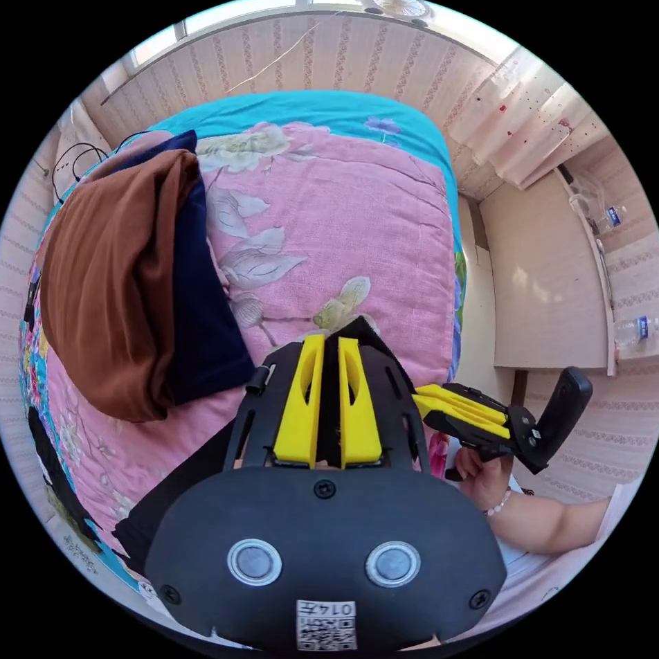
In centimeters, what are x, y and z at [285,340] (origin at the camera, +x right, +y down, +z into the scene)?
(-4.3, 1.0, 18.7)

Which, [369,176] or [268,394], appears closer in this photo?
[268,394]

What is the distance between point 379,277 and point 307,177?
0.167 metres

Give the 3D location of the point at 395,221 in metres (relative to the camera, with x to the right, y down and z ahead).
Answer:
(0.080, -0.133, 0.210)

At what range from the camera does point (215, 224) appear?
19.4 centimetres

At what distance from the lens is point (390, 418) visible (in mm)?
72

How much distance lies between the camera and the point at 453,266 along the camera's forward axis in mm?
215

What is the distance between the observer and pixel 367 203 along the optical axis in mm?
210

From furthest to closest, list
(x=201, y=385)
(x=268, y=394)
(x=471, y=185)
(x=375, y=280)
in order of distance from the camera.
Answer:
(x=471, y=185), (x=375, y=280), (x=201, y=385), (x=268, y=394)

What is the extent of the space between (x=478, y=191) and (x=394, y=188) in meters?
1.332

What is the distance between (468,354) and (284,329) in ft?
3.264

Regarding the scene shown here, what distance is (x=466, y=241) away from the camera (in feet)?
2.982

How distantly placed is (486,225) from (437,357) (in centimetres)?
139.1

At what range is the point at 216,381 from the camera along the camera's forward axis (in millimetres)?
166

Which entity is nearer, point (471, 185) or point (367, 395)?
point (367, 395)

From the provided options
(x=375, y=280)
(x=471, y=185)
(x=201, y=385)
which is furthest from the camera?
(x=471, y=185)

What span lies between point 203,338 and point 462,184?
1.526 metres

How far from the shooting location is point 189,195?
0.147 m

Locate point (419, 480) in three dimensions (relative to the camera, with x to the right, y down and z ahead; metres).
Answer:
(0.028, 0.046, 0.045)

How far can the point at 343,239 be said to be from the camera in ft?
0.666

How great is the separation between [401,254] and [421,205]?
0.302 ft

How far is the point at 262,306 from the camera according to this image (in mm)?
188

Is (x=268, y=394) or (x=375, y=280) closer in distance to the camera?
(x=268, y=394)
